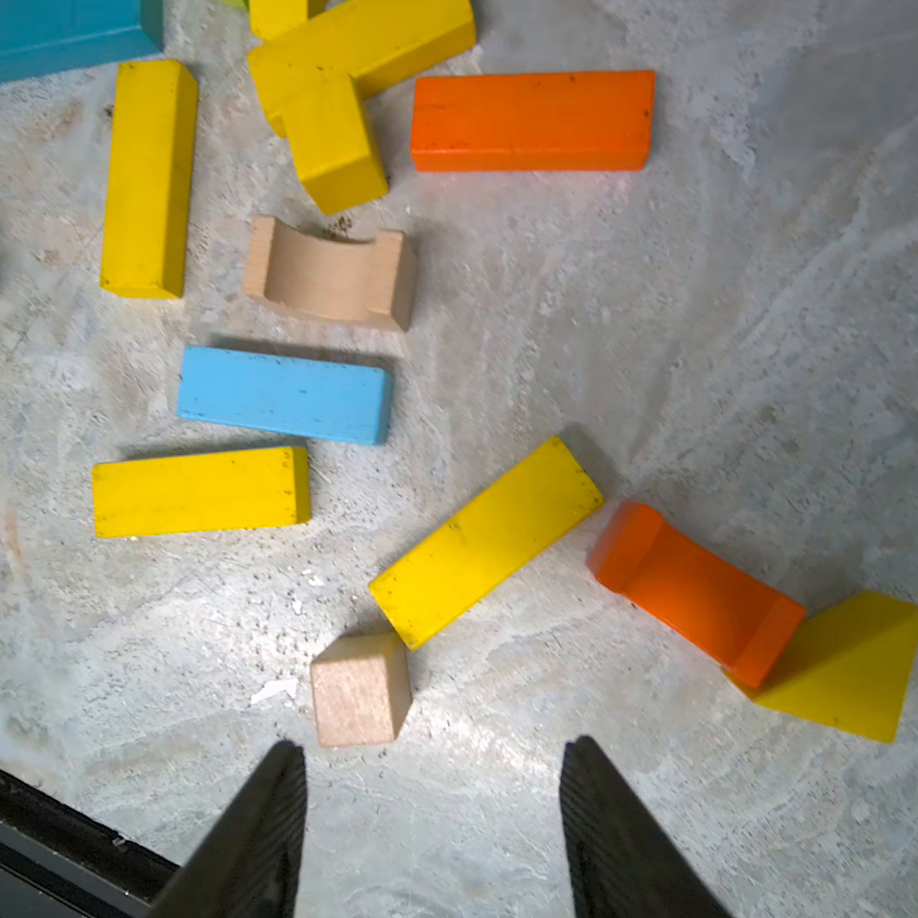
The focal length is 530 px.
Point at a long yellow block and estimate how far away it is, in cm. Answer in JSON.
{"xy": [530, 508], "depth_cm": 19.8}
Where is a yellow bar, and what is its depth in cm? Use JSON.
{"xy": [143, 210], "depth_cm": 22.3}
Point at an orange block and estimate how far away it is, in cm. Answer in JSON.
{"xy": [739, 619], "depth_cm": 17.7}
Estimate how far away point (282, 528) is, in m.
0.23
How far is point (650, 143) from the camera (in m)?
0.19
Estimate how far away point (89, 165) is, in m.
0.24
